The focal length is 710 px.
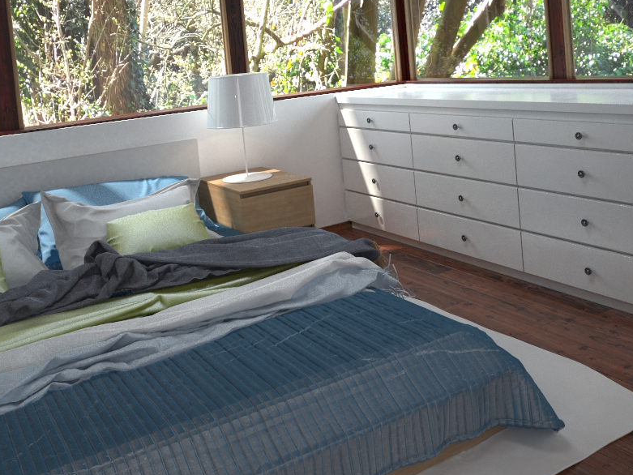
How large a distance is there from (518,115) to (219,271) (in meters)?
1.58

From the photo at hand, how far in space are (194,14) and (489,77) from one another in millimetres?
1873

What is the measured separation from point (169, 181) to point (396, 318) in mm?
1892

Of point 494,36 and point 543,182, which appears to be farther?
point 494,36

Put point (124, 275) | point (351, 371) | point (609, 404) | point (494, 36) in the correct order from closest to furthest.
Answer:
point (351, 371)
point (609, 404)
point (124, 275)
point (494, 36)

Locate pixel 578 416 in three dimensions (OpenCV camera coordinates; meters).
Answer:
(0.80, 0.53, 2.34)

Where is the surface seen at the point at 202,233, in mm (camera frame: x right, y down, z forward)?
(-531, -20, 3358)

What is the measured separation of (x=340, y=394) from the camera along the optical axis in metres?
2.06

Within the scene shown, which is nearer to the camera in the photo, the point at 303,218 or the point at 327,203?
the point at 303,218

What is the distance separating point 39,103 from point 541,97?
103 inches

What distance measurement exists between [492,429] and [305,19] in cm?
304

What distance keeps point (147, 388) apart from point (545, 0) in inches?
117

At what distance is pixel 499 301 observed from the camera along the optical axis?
10.9 ft

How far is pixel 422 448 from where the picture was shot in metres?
2.09

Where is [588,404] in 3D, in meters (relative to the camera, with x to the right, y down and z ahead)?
(0.86, 0.51, 2.39)

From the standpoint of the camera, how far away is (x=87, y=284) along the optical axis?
107 inches

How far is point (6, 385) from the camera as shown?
6.85 ft

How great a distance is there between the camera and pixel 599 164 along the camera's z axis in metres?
2.96

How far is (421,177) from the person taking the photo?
3998 millimetres

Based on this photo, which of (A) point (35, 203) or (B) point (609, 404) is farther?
(A) point (35, 203)

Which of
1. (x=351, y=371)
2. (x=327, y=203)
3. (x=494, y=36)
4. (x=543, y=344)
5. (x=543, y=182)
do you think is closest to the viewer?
(x=351, y=371)

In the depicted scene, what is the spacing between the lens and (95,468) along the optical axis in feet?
5.84

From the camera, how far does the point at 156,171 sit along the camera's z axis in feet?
13.2
